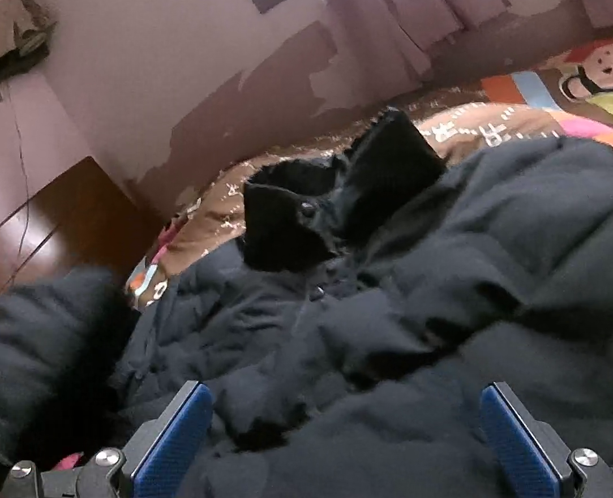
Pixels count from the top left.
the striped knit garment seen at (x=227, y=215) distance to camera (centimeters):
Not in this picture
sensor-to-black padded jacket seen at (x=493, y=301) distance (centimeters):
14.5
